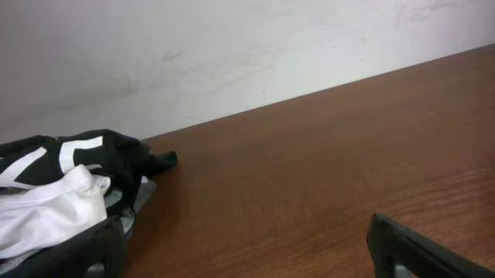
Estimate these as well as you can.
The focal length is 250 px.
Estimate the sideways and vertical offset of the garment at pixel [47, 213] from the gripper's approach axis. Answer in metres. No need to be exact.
0.19 left, then 0.10 down
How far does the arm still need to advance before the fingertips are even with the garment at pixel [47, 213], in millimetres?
113
